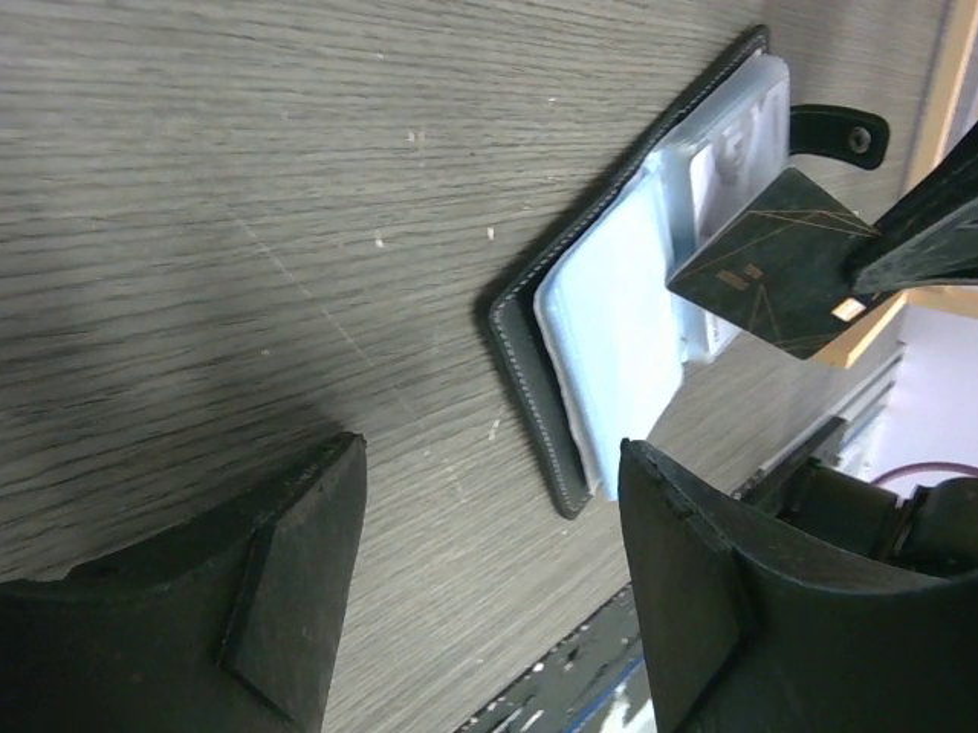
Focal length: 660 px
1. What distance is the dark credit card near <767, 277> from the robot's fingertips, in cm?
roughly 13.0 centimetres
